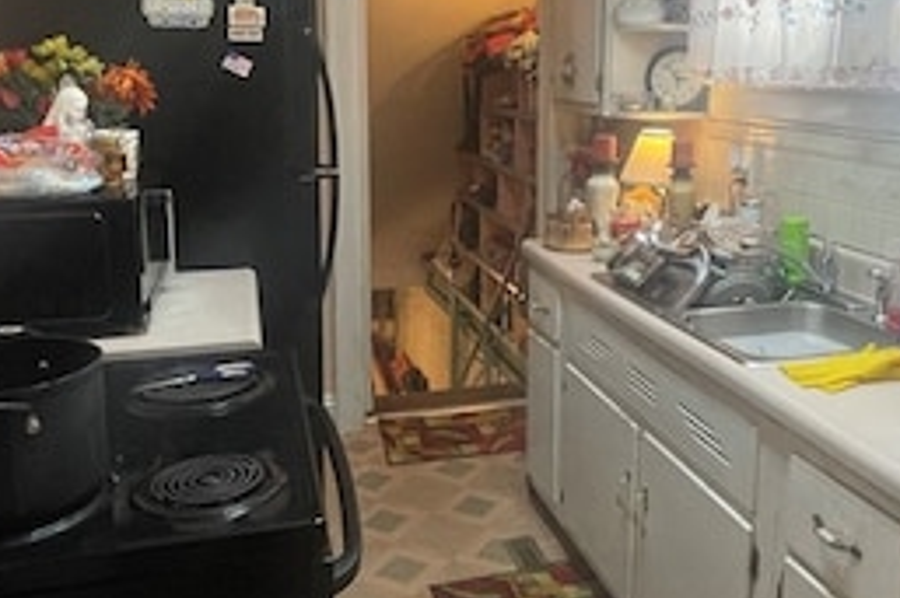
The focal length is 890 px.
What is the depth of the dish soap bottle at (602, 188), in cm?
278.3
